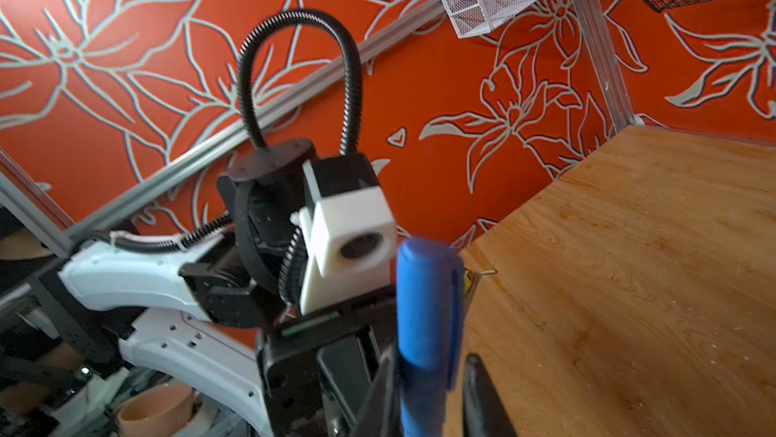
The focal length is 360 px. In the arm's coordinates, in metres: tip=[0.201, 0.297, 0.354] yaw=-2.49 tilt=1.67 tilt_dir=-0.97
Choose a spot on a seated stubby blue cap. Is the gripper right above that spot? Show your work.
Seated stubby blue cap: at (424, 302)
Where the gripper would land: (427, 373)
Gap right in the image ≈ 0.012 m
Gap up in the image ≈ -0.008 m (as if seen from straight overhead; perspective puts the point's pixel above the landing spot)
Image right, in the arm's axes = (cos(yaw), sin(yaw)) = (cos(-2.49), sin(-2.49)) = (-0.795, -0.606)
Image up, in the arm's axes = (-sin(yaw), cos(yaw)) = (0.606, -0.795)
Move = gap right × image right + gap up × image up = 0.012 × (-0.795, -0.606) + (-0.008) × (0.606, -0.795) = (-0.014, -0.001) m
Target = tip + move = (0.201, 0.297) + (-0.014, -0.001) = (0.187, 0.296) m
Length of the move = √((-0.014)² + (-0.001)²) = 0.014 m
Lined up (within 0.02 m)? 0.014 < 0.02, so yes
